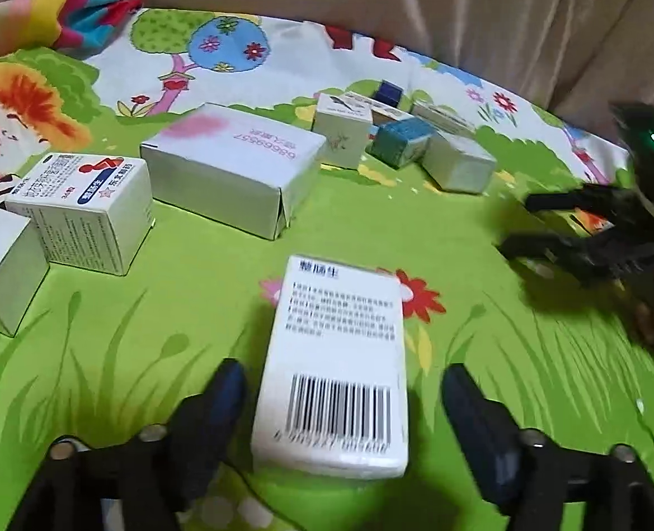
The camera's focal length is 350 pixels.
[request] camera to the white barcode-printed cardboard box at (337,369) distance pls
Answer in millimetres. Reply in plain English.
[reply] Looks like 89 mm.
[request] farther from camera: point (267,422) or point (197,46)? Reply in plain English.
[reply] That's point (197,46).
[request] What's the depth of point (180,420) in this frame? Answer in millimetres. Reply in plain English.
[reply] Close to 77 mm.
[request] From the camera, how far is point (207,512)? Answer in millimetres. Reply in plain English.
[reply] 86 mm from the camera.
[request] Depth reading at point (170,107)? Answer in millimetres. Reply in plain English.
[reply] That's 268 mm.
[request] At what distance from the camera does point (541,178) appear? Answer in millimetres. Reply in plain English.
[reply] Somewhere near 350 mm.
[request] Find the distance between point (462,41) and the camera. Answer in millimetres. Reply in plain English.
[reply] Looks like 381 mm.
